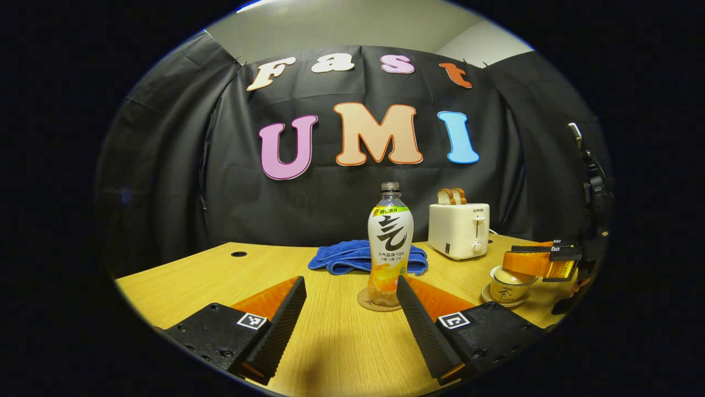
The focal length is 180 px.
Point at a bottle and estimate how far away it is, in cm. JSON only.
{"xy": [390, 221], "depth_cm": 21.7}
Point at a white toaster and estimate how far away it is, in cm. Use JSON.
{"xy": [459, 222], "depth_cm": 40.8}
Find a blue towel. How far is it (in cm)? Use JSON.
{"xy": [343, 257], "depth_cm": 40.0}
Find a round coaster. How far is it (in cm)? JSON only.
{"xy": [365, 302], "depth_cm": 23.2}
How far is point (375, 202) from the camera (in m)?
0.731
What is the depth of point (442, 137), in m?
0.719
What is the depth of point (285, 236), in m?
0.747
